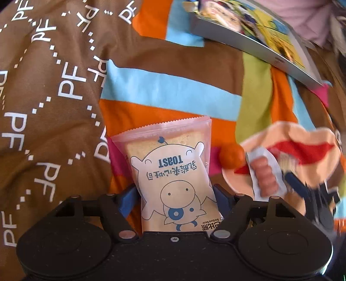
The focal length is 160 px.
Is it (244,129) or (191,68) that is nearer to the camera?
(191,68)

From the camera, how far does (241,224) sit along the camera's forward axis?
2.56 inches

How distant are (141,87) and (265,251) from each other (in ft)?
0.578

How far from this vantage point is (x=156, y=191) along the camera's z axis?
119 millimetres

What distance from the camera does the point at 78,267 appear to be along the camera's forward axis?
1.43 inches

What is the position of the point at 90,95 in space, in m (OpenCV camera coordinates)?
(-0.079, -0.050, 0.131)

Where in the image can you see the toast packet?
(173, 170)

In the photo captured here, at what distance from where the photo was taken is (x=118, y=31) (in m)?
0.153

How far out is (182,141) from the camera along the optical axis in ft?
0.454

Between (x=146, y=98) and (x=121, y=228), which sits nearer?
(x=121, y=228)

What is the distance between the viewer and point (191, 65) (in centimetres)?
19.9

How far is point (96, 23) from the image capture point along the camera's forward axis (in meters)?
0.122

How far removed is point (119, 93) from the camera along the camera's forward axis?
0.158m

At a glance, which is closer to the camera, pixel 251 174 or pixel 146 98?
pixel 146 98

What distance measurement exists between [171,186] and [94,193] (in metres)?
0.066

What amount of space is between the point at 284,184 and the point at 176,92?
0.216 meters

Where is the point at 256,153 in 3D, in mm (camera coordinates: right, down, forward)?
(126, 6, 229)

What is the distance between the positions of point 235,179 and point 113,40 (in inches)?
9.44
